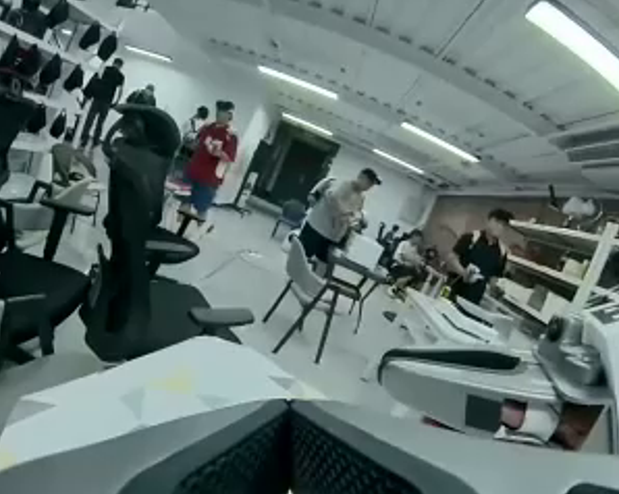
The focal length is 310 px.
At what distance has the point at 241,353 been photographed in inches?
27.33

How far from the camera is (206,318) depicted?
932mm

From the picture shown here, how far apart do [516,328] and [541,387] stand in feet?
11.456

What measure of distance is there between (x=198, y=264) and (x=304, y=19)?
274.3cm

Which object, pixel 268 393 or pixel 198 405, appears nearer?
pixel 198 405

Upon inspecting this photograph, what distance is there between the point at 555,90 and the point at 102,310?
3.641 meters

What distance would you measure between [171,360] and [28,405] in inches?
10.83

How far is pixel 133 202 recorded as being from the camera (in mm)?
795

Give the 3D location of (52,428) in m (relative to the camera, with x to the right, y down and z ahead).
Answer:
(-0.338, 0.244, 0.309)

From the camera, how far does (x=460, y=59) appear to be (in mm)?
2648

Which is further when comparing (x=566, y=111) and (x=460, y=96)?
(x=460, y=96)

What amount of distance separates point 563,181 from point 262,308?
4554 millimetres

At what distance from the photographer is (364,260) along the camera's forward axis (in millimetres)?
3070

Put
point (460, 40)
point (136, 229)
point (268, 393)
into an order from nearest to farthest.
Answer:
point (268, 393) < point (136, 229) < point (460, 40)

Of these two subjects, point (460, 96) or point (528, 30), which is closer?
point (528, 30)

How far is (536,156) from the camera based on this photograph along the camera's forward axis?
3.730 metres

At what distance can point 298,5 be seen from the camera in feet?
9.007

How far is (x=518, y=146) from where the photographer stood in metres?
3.795

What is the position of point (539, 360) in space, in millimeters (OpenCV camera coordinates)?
(145, 71, 168)

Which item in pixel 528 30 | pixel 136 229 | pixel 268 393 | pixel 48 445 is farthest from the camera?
pixel 528 30

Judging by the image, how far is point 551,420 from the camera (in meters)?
0.127

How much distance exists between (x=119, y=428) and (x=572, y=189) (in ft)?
16.658

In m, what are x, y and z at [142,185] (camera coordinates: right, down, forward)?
(-0.437, -0.162, 0.754)
